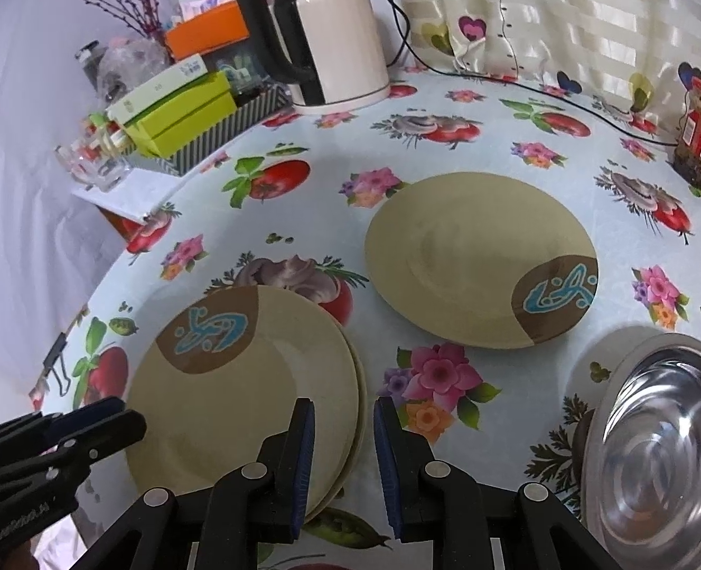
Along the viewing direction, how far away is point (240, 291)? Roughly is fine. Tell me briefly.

Close to 195 mm.

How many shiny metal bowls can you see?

There is one shiny metal bowl.

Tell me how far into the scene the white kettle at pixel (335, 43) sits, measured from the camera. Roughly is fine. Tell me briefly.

Somewhere near 320 mm.

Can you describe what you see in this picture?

I see beige plates and a metal bowl on a table with a fruit-and-flower tablecloth, with a kettle and some small boxes towards the back and black gripper parts in the foreground.

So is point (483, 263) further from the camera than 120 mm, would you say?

Yep.

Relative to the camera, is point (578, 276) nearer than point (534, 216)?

Yep.

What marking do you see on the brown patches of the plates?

The brown patches have a light blue, swirling design on them.

